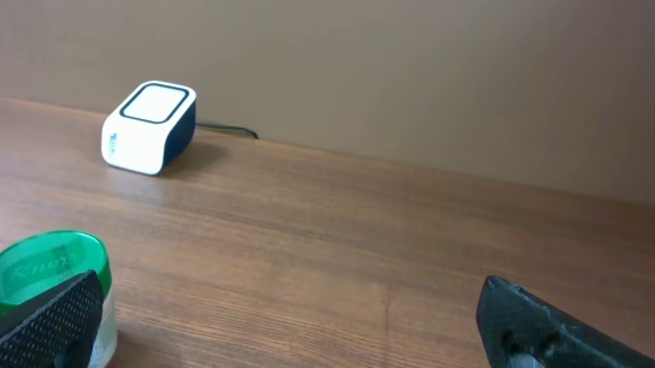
1. Relative to the gripper, how far over to the left or right is the small round container at [65, 253]? Report lengths in m. Tell me briefly.
Something like 0.139 meters to the left.
2. How far ahead of the fingertips, in the direction they point, is the small round container at [65, 253]? Report lengths in m. Tell me briefly.
The small round container at [65, 253] is 0.119 meters ahead.
